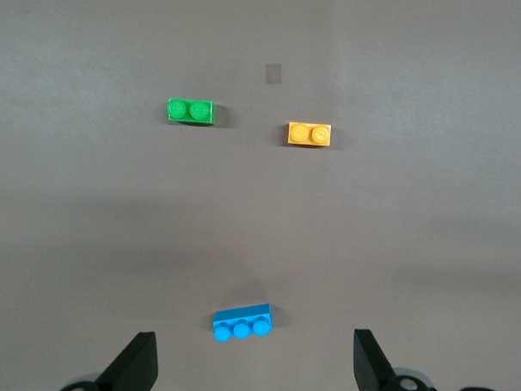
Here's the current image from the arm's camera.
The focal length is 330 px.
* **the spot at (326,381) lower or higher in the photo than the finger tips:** lower
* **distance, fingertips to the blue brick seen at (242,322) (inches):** 16
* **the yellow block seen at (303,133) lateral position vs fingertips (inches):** right 2
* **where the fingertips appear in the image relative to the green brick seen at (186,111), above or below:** below
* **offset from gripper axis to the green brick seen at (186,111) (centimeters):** left 12, up 18
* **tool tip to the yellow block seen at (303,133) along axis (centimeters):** 34
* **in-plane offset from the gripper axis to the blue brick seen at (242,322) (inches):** left 2, down 6
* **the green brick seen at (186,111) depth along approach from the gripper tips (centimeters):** 33
